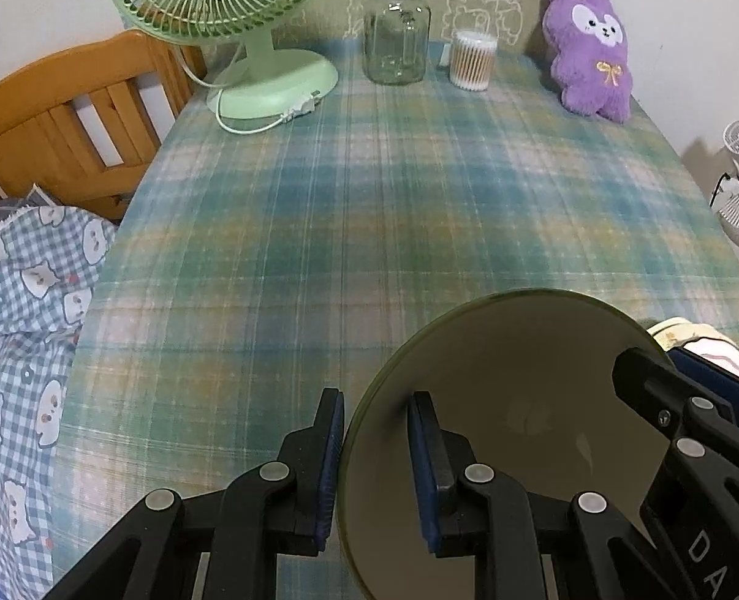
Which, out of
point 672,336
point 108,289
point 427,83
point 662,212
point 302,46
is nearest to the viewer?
point 672,336

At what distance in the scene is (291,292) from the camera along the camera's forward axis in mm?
270

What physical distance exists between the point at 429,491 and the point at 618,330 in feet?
0.286

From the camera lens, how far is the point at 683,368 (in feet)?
0.331

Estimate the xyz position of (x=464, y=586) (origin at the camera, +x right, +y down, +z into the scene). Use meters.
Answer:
(0.035, 0.106, 0.106)

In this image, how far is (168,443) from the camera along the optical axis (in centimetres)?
21.3

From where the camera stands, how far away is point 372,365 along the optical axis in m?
0.244

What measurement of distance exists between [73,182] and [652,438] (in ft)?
3.240

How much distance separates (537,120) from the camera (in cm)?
39.2

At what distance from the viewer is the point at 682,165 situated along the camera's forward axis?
1.243 ft

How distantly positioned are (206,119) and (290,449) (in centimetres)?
43.5

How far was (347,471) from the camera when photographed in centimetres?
9.7

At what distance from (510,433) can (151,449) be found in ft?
0.729

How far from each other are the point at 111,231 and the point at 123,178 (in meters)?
0.143

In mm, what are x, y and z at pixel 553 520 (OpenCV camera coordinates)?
(39, 47, 63)

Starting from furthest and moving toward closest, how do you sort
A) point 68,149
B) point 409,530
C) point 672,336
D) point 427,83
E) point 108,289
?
point 68,149 > point 427,83 > point 108,289 > point 672,336 > point 409,530

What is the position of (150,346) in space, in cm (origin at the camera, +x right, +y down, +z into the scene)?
(-16.4, 3.5, 24.7)

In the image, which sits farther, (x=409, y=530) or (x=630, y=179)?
(x=630, y=179)

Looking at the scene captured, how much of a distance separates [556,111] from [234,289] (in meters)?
0.446

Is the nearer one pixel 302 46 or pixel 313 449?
pixel 313 449

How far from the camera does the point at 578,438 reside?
4.95 inches

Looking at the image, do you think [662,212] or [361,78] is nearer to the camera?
[662,212]

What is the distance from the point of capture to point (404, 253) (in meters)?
0.288
